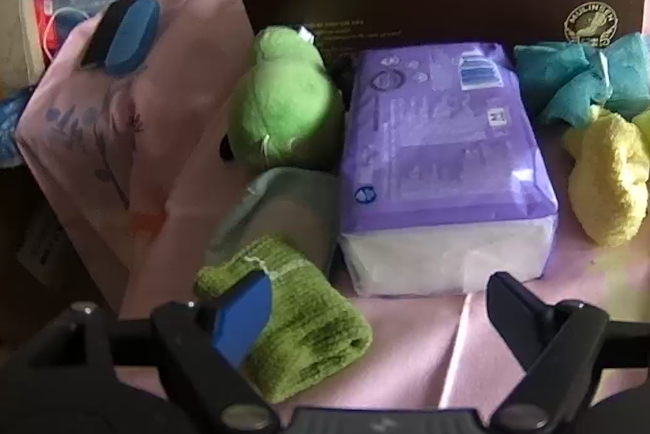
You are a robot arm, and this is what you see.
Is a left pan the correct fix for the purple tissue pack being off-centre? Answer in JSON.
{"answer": "no"}
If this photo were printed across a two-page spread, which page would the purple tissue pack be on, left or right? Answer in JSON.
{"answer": "right"}
